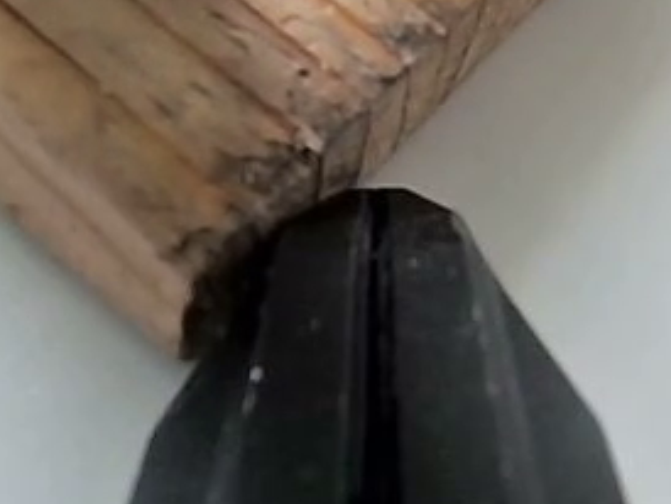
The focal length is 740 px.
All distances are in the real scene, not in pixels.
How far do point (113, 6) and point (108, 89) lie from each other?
1.1 cm

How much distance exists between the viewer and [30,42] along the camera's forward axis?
0.260 ft

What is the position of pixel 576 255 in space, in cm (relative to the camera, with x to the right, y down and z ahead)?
(3.2, 0.1, 9.7)

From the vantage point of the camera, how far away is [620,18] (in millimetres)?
113

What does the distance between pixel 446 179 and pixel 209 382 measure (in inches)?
1.72

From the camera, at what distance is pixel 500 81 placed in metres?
0.11

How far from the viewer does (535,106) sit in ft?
0.34

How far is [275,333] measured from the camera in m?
0.07

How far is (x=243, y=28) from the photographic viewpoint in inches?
3.25

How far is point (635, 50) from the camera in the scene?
0.363 feet

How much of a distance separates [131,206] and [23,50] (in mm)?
22

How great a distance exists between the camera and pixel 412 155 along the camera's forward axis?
10.0 centimetres

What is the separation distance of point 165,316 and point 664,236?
6.6cm

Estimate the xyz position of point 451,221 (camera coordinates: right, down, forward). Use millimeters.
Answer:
(13, -4, 85)

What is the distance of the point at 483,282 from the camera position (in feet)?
0.25

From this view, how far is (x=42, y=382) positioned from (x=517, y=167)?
0.212 feet

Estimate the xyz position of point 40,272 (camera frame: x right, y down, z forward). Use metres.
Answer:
(-0.035, 0.002, 0.094)
